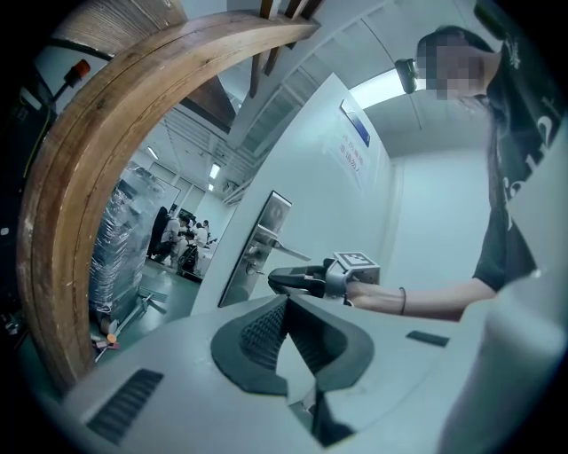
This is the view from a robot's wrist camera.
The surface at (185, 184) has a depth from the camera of 3799 millimetres.
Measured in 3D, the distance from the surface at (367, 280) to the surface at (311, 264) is 243 millimetres.
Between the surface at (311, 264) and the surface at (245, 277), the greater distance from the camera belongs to the surface at (311, 264).
